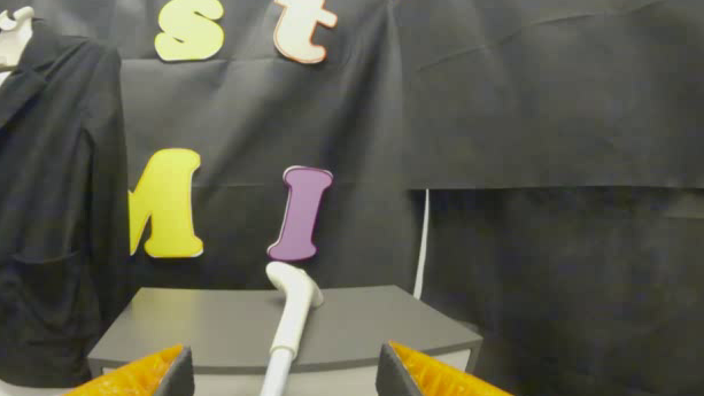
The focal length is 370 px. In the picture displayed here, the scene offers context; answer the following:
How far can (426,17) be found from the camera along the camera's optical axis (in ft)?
3.04

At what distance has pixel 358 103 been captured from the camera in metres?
1.07

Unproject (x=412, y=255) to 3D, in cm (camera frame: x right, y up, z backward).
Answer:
(18.5, -19.4, -108.9)

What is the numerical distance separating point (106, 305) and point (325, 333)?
0.33 metres

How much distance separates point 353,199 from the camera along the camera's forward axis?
1081 mm

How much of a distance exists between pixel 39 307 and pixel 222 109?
28.50 inches

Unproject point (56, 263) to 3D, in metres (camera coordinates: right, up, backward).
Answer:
(-0.374, -0.097, -0.356)

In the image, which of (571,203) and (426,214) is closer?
(571,203)

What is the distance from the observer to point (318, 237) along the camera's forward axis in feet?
3.52

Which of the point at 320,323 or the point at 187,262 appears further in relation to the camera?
the point at 187,262

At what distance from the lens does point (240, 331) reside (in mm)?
471

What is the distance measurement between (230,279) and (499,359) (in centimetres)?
74.5

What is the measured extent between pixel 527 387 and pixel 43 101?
3.649 feet

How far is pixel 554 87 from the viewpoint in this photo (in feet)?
1.94

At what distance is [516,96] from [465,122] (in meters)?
0.17

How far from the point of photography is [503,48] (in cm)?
69.3

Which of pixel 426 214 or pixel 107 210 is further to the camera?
pixel 426 214

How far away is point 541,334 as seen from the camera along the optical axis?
2.210 ft

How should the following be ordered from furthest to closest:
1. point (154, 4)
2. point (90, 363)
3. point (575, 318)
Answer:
point (154, 4), point (575, 318), point (90, 363)

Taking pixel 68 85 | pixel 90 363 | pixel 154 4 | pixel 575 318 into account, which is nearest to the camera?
pixel 90 363

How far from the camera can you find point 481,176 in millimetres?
788

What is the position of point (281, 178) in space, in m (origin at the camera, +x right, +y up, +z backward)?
(-0.188, 0.061, -0.986)

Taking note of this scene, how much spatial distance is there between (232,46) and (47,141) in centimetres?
68.3
